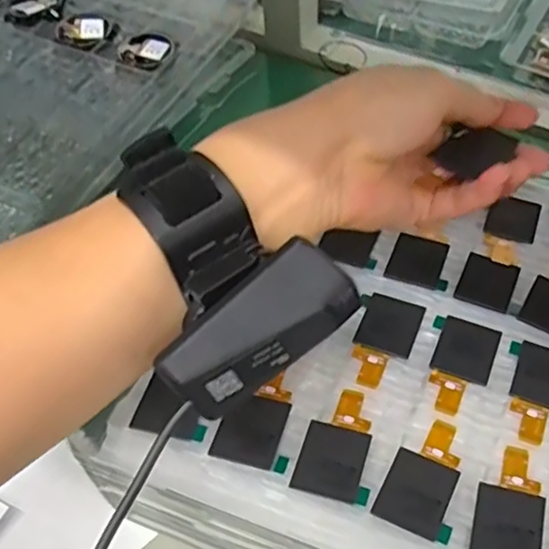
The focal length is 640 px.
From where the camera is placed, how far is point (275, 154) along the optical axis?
24.7 centimetres

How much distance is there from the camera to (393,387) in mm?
283

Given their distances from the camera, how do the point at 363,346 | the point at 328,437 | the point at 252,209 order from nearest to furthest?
the point at 252,209 → the point at 328,437 → the point at 363,346

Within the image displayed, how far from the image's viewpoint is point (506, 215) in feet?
1.148

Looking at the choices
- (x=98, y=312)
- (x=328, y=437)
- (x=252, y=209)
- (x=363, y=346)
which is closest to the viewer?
(x=98, y=312)

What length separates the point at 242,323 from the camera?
0.214 meters

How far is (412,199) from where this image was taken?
0.950 feet

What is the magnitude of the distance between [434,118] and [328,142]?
52 millimetres

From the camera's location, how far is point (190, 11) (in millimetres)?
608

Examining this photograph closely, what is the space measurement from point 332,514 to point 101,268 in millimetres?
132

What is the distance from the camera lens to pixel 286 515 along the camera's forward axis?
255 millimetres

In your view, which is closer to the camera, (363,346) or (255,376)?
(255,376)

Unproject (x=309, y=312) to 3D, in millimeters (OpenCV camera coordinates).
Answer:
(12, 13, 215)

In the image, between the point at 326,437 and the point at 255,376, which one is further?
the point at 326,437

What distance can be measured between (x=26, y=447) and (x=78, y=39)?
437 millimetres

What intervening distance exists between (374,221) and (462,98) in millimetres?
67

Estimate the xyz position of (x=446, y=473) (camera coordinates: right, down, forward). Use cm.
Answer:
(7.2, 8.3, 25.1)

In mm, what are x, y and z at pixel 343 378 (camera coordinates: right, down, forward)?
(32, 48, 289)

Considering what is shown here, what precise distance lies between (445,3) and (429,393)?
1.446 feet

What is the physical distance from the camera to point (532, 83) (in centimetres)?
56.4

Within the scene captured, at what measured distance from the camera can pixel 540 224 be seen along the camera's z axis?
343mm

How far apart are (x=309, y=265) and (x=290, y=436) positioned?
8.8 centimetres

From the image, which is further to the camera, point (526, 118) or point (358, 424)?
point (526, 118)
